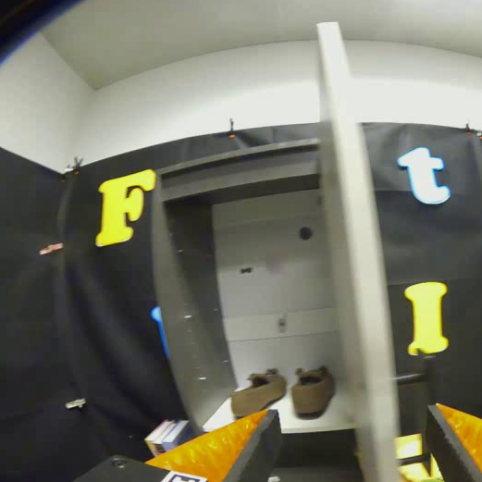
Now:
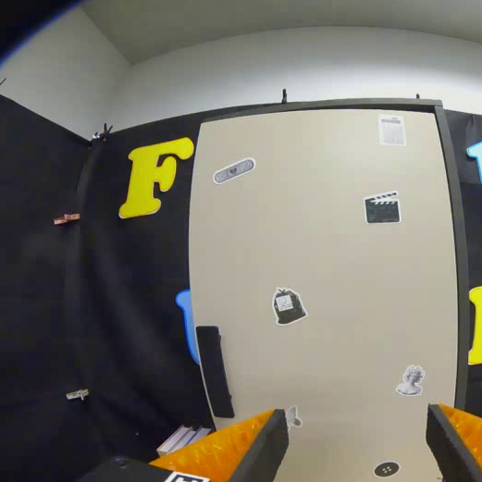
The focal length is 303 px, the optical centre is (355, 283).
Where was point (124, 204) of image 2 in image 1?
[100, 234]
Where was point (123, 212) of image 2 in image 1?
[100, 241]
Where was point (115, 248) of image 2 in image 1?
[96, 272]
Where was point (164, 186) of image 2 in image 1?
[133, 216]
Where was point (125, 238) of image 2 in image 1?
[104, 263]
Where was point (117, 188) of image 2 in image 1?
[92, 218]
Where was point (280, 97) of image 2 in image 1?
[228, 126]
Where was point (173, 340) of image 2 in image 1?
[154, 351]
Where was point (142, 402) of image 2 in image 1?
[132, 406]
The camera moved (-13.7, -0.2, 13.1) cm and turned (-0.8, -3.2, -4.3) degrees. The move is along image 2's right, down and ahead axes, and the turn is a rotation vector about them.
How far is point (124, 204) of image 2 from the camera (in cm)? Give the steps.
Same point in image 1: (100, 234)
Lens distortion: too large to triangulate
Depth ≈ 75.0 cm
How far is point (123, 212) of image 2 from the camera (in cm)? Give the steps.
Same point in image 1: (100, 241)
Lens distortion: too large to triangulate
Depth ≈ 75.0 cm
